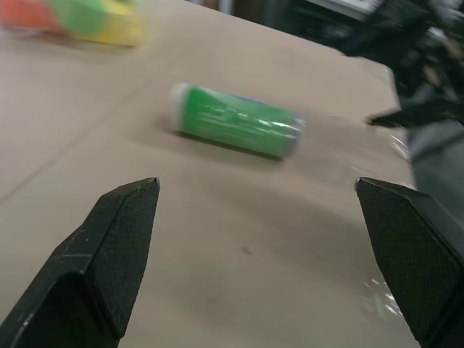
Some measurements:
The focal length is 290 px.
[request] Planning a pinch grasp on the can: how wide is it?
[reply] 0.051 m.
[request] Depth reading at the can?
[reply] 0.292 m.
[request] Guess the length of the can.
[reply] 0.133 m.
